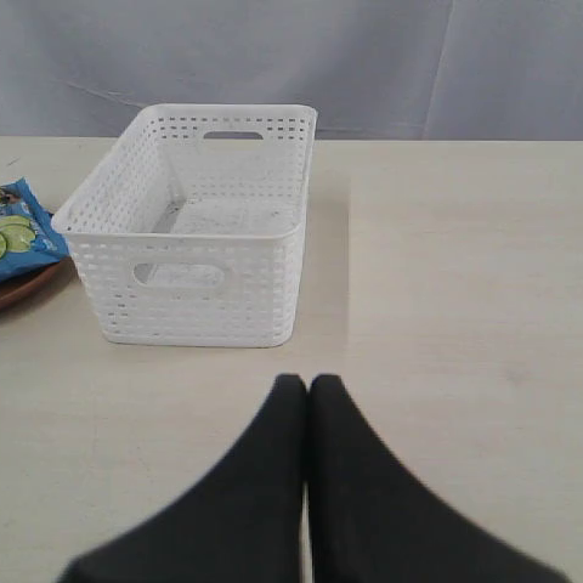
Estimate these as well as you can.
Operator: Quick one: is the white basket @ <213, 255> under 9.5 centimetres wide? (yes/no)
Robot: no
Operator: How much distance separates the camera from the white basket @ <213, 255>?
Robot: 341 millimetres
